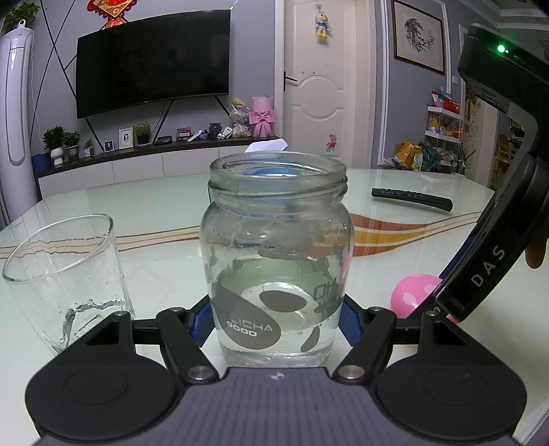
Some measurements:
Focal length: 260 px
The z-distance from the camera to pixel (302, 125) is 2.14 m.
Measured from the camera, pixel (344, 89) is 2.07 m away.
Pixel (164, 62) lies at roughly 1.41 m from the camera.
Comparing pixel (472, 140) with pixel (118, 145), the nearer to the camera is pixel (118, 145).
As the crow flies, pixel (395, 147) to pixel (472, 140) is 1.59 m.
